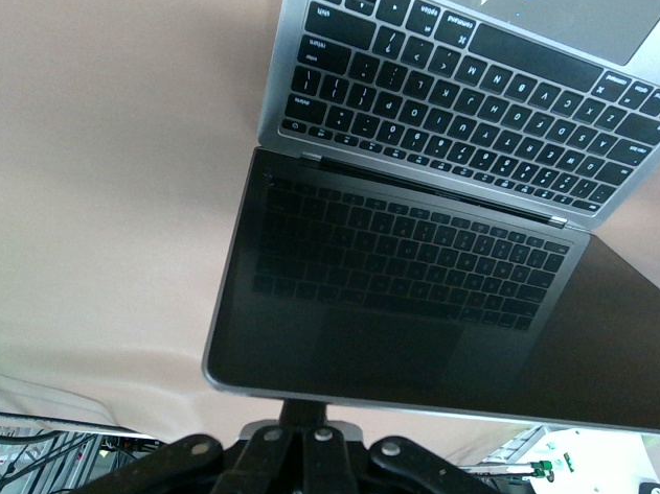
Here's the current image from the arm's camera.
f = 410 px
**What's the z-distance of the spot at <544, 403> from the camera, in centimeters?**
roughly 16.4 cm

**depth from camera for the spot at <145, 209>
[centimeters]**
roughly 32.8 cm

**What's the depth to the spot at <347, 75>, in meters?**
roughly 0.259 m

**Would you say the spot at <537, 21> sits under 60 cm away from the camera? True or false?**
true

